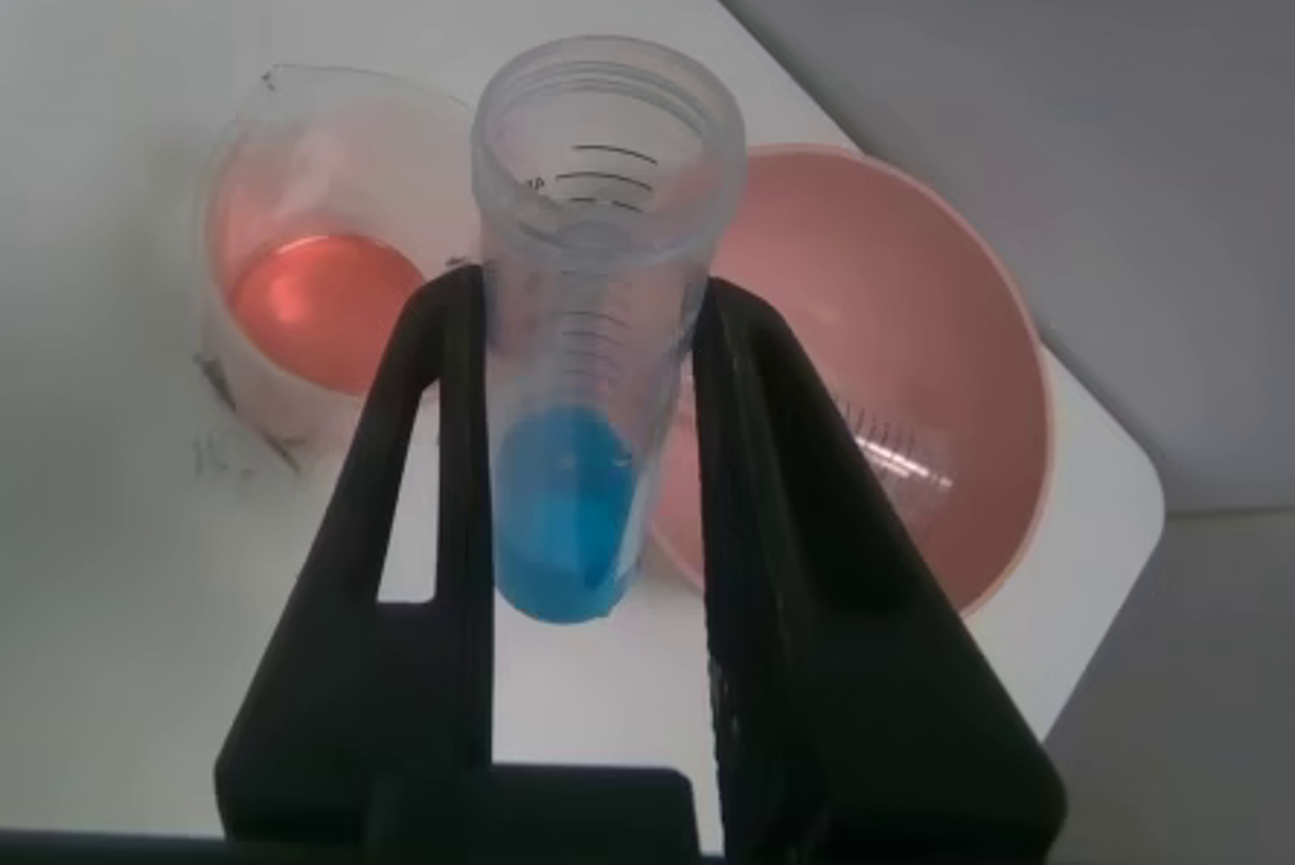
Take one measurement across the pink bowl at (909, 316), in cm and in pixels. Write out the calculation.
Actual size: about 13.7 cm
Edges: (770, 146), (1037, 517)
Apparent size = sqrt((1037 - 770)^2 + (517 - 146)^2) = 457 px
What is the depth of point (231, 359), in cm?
29.7
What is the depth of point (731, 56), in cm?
37.8
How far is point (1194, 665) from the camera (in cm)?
46.8
